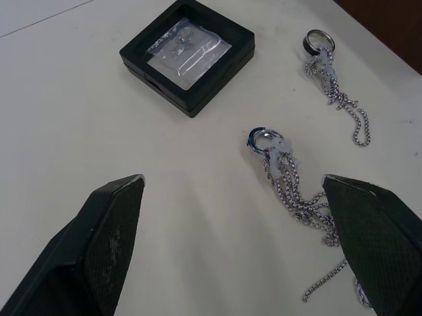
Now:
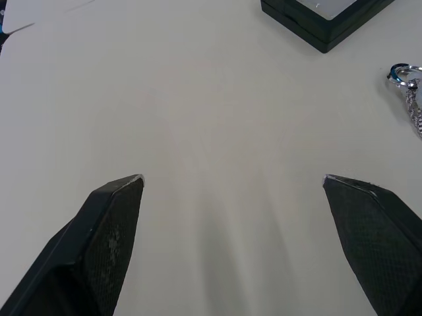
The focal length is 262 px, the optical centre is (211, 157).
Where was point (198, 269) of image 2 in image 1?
out of view
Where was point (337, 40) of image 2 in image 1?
[200, 105]
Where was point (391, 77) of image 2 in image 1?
[249, 145]
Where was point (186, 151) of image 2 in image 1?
hidden
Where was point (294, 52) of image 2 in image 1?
[162, 119]
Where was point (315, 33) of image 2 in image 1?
[177, 101]
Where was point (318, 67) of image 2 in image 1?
[186, 134]
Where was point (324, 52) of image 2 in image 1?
[191, 117]
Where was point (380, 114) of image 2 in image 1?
[245, 182]
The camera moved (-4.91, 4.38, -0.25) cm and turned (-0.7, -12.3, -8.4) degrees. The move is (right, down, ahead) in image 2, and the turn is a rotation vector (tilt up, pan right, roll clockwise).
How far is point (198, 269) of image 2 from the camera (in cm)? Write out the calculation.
Same point in image 1: out of view, so can't triangulate
Depth by eye ≈ 14.3 cm
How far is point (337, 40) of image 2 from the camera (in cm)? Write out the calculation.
Same point in image 1: (200, 105)
Lens distortion: small
Corrected for the turn = (200, 105) rotated by (0.7, 12.3, 8.4) degrees = (265, 104)
Disparity in x = 265 − 337 = -72 px
Pixels from centre = 265 − 211 = 54 px
Depth = (focal length × move right − pixels from centre × move ahead) / disparity = (262 × (-4.91) − 54 × (-0.25)) / (-72) = (-1286.42 − (-13.5)) / (-72) = -1272.92 / (-72) = 17.7 cm
